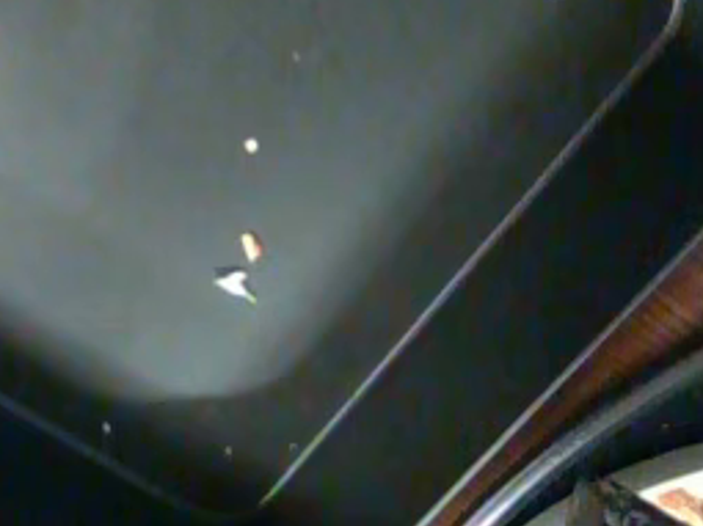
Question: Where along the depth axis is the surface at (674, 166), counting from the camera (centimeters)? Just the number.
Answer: 17.5

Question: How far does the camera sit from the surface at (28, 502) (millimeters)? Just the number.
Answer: 192

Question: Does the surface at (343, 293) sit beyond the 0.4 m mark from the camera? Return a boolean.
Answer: false

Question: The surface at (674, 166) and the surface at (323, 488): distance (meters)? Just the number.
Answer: 0.104

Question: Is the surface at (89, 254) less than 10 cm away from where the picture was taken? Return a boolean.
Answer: false

